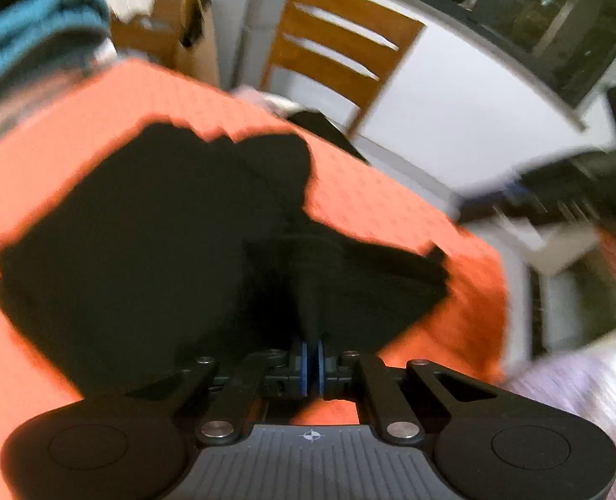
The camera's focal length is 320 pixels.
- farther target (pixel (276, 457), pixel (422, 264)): Pixel (422, 264).
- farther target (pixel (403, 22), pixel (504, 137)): Pixel (504, 137).
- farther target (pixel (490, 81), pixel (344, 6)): Pixel (490, 81).
